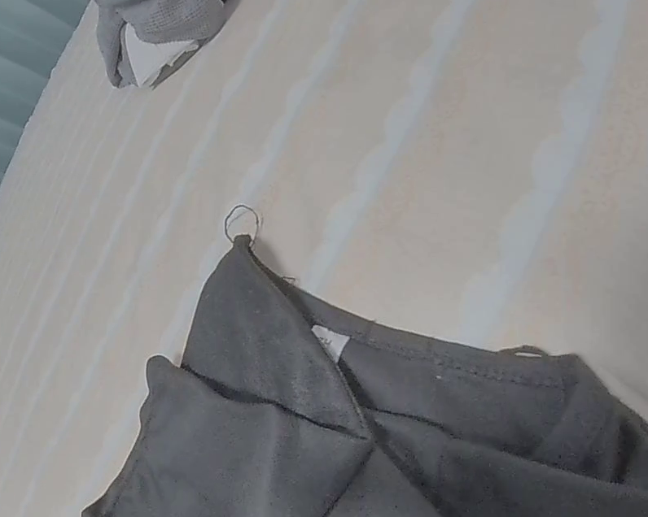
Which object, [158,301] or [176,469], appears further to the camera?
[158,301]

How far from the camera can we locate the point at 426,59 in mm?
213

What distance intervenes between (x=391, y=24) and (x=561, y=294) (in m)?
0.172

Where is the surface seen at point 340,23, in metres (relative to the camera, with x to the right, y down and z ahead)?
(0.017, -0.146, 0.263)

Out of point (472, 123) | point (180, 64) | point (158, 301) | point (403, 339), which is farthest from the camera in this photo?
point (180, 64)

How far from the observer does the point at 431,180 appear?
188mm

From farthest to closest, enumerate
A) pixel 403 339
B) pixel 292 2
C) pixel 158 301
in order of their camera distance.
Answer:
pixel 292 2 > pixel 158 301 > pixel 403 339

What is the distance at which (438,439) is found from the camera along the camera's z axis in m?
0.132

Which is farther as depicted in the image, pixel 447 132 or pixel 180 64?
pixel 180 64

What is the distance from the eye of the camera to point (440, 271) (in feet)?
0.556

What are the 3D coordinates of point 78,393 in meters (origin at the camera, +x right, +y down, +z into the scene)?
(-0.199, 0.107, 0.294)

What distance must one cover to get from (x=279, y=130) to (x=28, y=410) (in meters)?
0.375

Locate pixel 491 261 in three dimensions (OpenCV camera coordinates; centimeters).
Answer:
(6.1, -0.1, 15.9)

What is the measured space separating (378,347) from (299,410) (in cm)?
4.1

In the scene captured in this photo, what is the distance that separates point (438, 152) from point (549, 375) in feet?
0.336

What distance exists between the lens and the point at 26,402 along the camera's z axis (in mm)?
358

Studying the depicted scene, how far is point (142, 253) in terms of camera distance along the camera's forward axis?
30.5 centimetres

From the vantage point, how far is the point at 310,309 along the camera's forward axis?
7.65 inches

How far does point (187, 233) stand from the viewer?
0.911 ft

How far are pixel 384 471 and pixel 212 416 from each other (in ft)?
0.275

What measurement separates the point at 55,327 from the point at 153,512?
0.271 meters

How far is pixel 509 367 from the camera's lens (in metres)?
0.138
